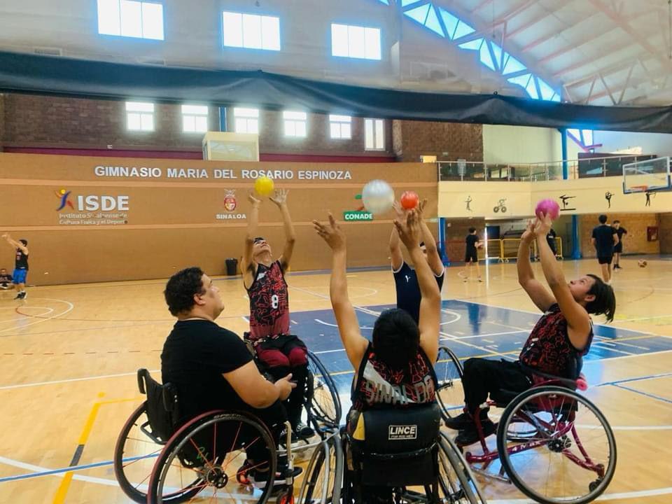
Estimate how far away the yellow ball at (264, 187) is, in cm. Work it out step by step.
Edge pixels: (264, 175), (264, 196)
Real span ≈ 16.5 cm
Apparent span = 196 − 175 = 21 px
Focal length ≈ 500 px
Depth = focal length × real span ÷ apparent span = 500 × 16.5 ÷ 21 = 392.9 cm
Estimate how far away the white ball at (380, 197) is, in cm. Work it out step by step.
Edge pixels: (378, 179), (378, 214)
Real span ≈ 20.8 cm
Apparent span = 214 − 179 = 35 px
Depth = focal length × real span ÷ apparent span = 500 × 20.8 ÷ 35 = 297.1 cm
